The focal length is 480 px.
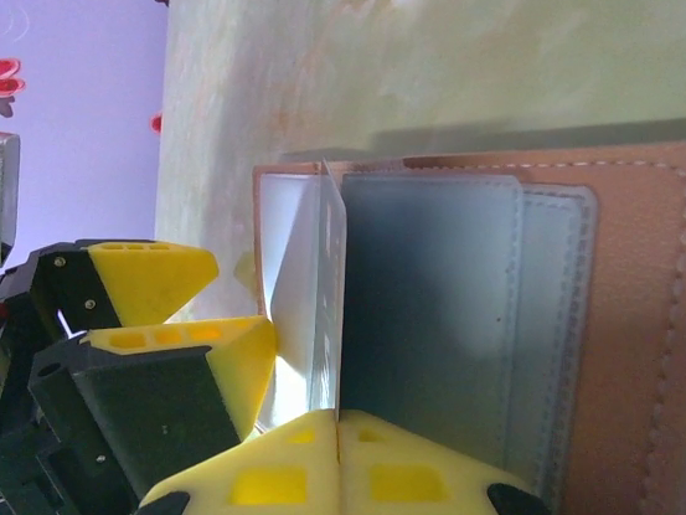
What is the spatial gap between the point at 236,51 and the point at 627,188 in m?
0.251

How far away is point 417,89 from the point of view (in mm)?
112

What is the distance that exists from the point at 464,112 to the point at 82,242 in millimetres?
218

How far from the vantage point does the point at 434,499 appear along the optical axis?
6.6 centimetres

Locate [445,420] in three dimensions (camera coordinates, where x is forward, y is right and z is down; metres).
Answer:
(0.094, 0.020, 0.031)

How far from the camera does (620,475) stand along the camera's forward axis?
63 mm

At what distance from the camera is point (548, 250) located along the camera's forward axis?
7.1 centimetres

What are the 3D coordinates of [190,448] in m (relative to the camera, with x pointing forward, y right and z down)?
(0.146, -0.046, 0.058)

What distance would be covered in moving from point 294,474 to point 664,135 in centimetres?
6.9

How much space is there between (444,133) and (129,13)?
676 mm

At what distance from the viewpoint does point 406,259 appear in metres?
0.105

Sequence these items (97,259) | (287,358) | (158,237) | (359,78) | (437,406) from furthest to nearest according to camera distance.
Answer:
(158,237) > (97,259) > (287,358) > (359,78) > (437,406)

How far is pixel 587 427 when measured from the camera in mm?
67

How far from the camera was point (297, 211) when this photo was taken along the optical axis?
0.517 ft

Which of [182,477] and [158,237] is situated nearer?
[182,477]

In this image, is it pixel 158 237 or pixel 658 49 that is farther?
pixel 158 237

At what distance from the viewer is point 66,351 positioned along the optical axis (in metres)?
0.137

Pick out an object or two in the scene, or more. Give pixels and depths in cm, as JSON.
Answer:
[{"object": "holder", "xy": [635, 319], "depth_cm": 6.1}]
